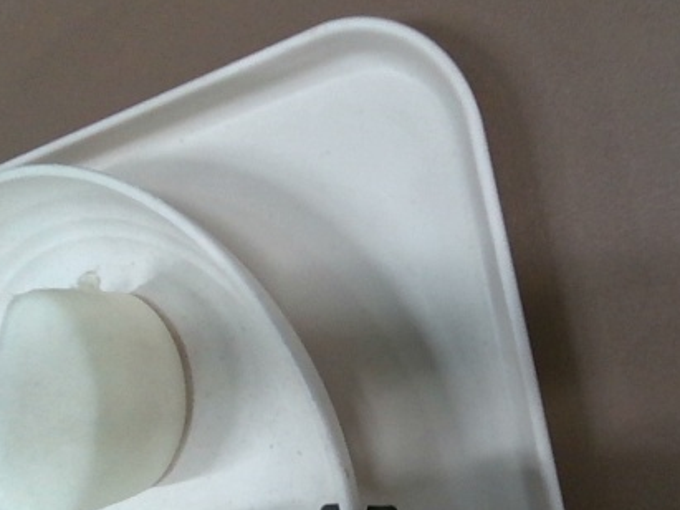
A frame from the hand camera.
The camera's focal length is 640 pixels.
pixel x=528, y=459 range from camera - 6 inches
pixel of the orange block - Not in view
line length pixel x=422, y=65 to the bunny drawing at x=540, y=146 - Can't see any bunny drawing
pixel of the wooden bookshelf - Wooden bookshelf not found
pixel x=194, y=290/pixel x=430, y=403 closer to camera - Pixel x=430, y=403
